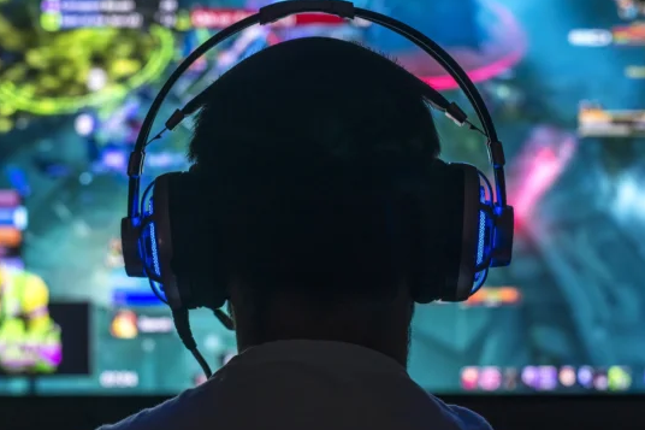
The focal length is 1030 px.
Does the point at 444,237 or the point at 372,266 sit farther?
the point at 444,237

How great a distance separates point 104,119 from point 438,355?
3.08ft

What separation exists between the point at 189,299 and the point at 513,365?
144 centimetres

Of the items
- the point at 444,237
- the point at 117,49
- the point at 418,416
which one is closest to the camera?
the point at 418,416

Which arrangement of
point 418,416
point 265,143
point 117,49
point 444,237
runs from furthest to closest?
1. point 117,49
2. point 444,237
3. point 265,143
4. point 418,416

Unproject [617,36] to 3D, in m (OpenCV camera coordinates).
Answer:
(0.68, -0.41, 2.42)

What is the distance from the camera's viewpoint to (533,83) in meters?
2.39

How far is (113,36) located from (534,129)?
985 mm

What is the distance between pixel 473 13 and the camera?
238 cm

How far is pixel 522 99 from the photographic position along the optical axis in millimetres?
2390

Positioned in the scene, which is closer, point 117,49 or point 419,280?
point 419,280

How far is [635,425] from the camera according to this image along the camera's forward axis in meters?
2.58

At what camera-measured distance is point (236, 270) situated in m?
0.96

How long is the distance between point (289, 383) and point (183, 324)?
390 millimetres

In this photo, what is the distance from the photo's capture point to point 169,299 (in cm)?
117

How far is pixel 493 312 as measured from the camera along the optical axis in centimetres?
240

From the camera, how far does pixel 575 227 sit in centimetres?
241

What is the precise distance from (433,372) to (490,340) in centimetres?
15

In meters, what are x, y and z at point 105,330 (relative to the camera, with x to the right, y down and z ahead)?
(-0.50, 0.27, 2.35)

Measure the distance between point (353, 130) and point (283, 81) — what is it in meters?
0.08

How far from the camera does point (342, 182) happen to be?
0.94 m

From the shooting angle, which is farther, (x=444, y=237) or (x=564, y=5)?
(x=564, y=5)

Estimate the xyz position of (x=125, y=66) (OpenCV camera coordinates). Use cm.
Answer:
(-45, -34, 233)
